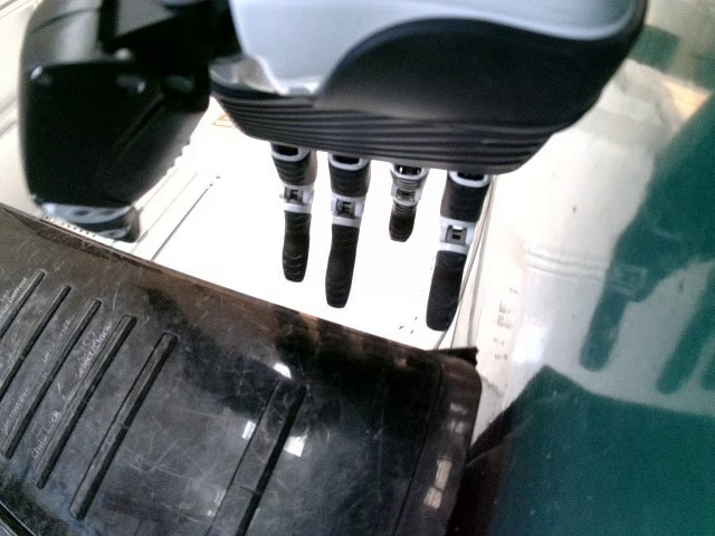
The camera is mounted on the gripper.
straight-line distance the spot at pixel (256,456) to the oven at (200,379) - 0.029 meters
direct distance the spot at pixel (104,466)–the spot at pixel (320,424) - 0.065 meters
the spot at pixel (54,249) depth estimate - 0.138 meters
the oven at (200,379) camera distance - 0.109 meters
farther object (the spot at pixel (104,466) | the spot at pixel (15,333)) - the spot at pixel (15,333)
the spot at pixel (256,456) distance from lens - 0.095 meters
depth reading for the spot at pixel (248,431) - 0.100 meters
depth at the spot at pixel (320,424) - 0.102 meters
